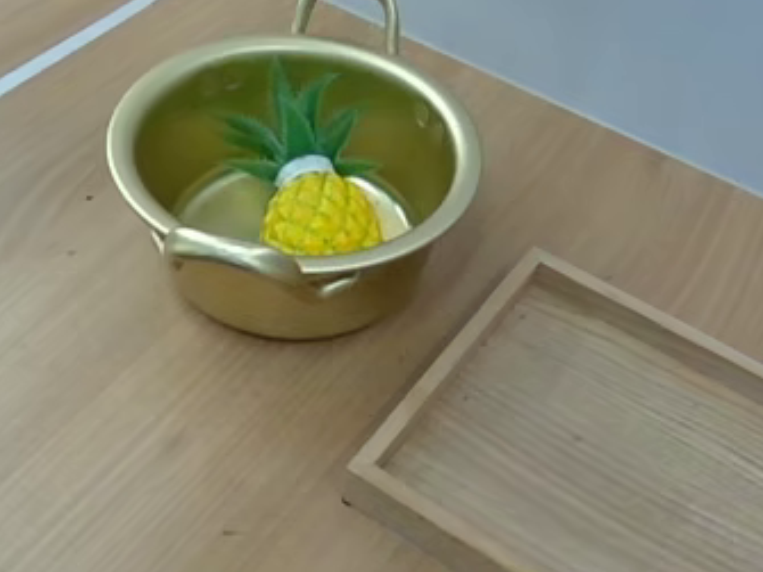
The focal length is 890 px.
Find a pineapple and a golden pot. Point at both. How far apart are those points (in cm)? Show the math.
Pineapple: pixel (320, 213), depth ≈ 38.4 cm
Golden pot: pixel (169, 149), depth ≈ 42.6 cm
Gap across the image ≈ 8.5 cm
Depth gap = 42.6 - 38.4 = 4.2 cm
Total distance = √(gap across the image² + depth gap²) = √(8.5² + 4.2²) = 9.5 cm
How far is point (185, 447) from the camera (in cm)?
37.3
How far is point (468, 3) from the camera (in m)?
0.53
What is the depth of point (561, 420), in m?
0.39
